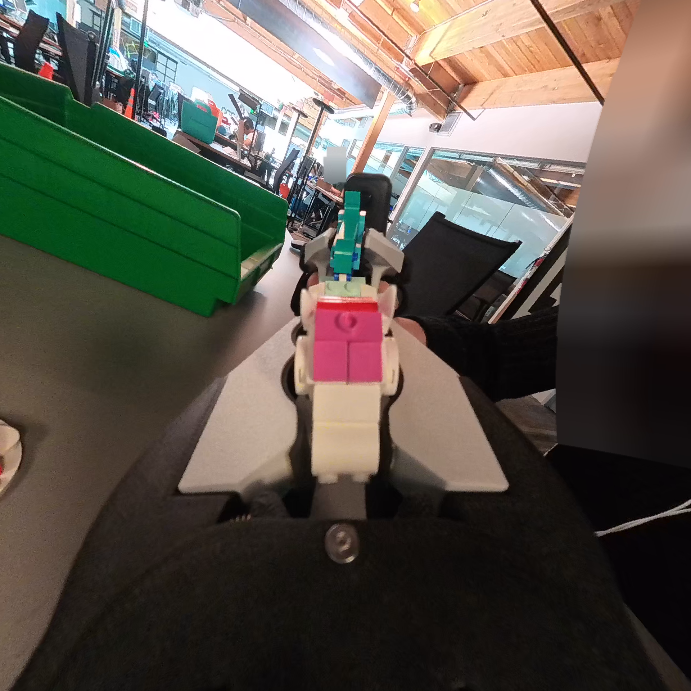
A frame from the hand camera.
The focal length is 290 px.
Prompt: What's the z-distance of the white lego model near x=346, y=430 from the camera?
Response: approximately 7.3 cm

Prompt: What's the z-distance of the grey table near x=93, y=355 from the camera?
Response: approximately 18.1 cm

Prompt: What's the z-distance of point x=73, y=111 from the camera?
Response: approximately 34.5 cm

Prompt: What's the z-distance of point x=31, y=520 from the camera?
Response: approximately 11.0 cm

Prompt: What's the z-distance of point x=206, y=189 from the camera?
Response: approximately 38.5 cm

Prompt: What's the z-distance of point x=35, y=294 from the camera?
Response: approximately 20.0 cm

